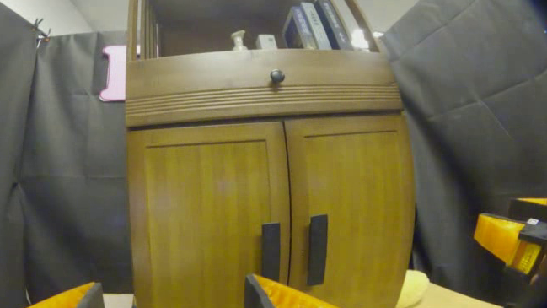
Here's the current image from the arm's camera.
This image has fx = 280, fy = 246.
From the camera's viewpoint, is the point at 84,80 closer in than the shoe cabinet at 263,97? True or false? false
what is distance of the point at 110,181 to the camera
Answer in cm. about 92.3 cm
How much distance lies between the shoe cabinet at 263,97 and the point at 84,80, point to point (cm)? about 99.9 cm
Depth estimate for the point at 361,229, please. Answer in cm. about 51.6 cm
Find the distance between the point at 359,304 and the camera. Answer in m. about 0.496 m
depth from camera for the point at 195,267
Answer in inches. about 17.4 in
